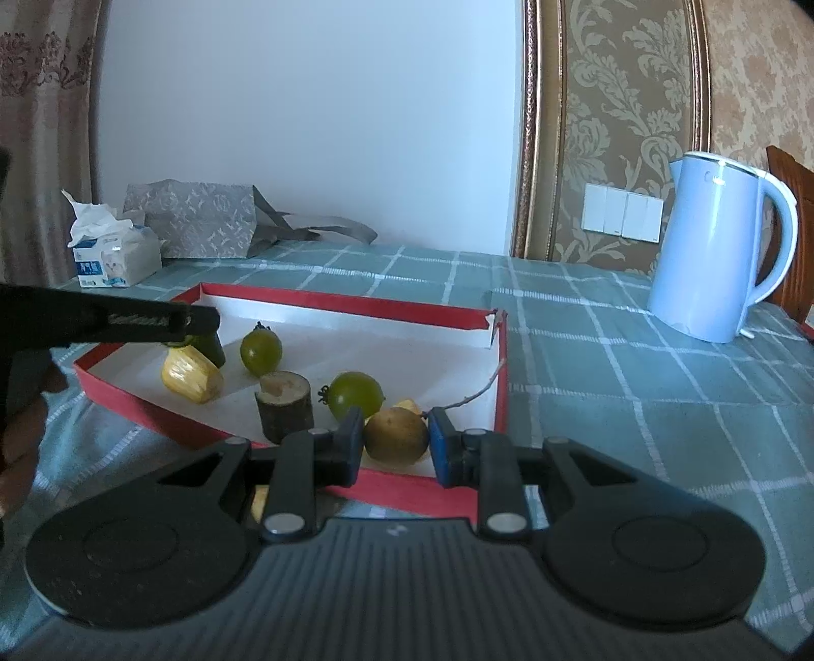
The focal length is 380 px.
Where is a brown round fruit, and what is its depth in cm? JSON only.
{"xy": [397, 437], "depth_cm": 12.4}
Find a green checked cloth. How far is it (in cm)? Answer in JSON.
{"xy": [691, 423], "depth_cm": 23.2}
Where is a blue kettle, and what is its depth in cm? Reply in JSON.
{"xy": [705, 290], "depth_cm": 35.3}
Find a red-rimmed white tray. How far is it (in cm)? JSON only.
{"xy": [428, 354], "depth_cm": 32.1}
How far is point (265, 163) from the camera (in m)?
0.797
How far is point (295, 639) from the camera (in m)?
0.032
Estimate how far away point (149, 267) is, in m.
0.505
